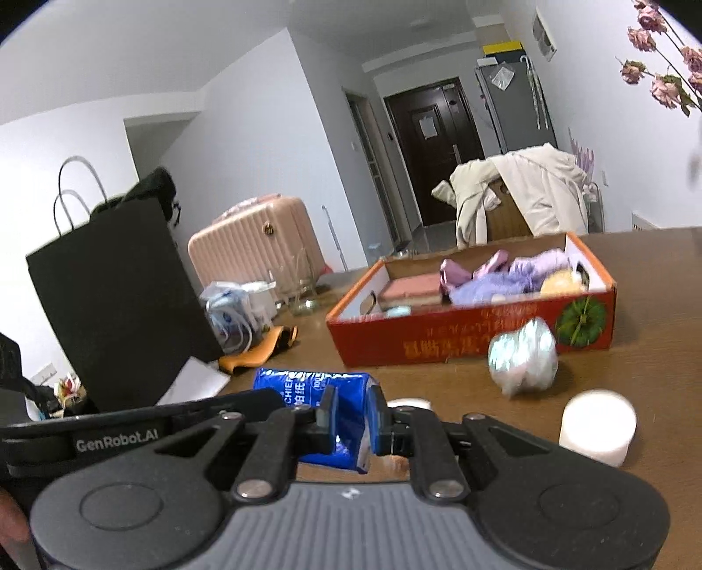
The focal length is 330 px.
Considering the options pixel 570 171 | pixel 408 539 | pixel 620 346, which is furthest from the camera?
pixel 570 171

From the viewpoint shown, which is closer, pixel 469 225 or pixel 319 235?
pixel 469 225

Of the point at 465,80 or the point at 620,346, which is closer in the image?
the point at 620,346

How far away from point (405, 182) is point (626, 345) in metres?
4.673

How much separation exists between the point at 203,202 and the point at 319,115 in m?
1.767

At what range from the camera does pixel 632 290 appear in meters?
0.333

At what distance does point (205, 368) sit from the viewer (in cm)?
49.5

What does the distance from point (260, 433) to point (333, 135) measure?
3155 millimetres

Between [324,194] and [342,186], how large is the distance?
18.8cm

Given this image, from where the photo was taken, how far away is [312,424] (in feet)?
0.327

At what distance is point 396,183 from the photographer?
407.9cm

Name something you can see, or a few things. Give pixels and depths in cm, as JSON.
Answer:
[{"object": "black bag", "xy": [113, 308], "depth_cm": 39.7}, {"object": "pack", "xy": [298, 385], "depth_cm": 15.7}, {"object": "white cylinder", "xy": [596, 425], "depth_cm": 14.8}]

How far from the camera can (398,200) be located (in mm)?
4067

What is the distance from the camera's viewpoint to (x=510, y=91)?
2141mm

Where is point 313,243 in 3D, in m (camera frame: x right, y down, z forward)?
(-0.095, -0.180, 0.786)

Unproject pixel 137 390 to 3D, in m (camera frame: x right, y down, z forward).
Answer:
(-0.337, 0.115, 0.421)

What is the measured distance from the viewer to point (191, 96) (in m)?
2.721

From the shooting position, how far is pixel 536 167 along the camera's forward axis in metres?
0.942
